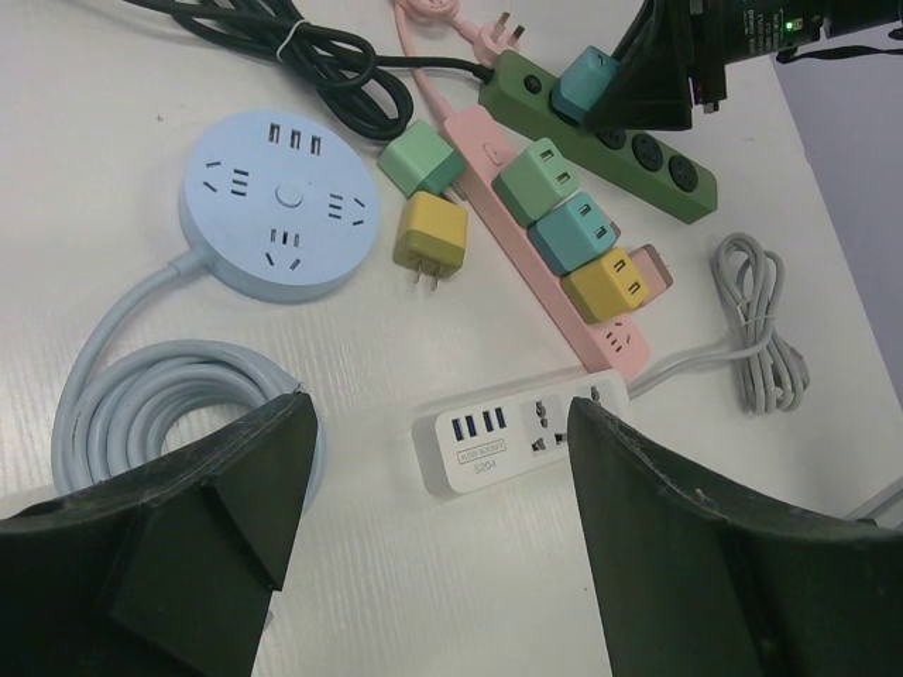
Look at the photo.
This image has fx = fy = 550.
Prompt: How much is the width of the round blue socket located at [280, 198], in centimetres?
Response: 11 centimetres

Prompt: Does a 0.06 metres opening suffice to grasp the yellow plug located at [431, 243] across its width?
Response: yes

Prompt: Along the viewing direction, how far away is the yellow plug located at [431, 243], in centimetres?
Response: 35 centimetres

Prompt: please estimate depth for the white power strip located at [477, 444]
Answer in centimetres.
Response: 33 centimetres

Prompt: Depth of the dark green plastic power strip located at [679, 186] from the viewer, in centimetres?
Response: 49 centimetres

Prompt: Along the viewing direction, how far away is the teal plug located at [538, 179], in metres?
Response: 0.35 metres

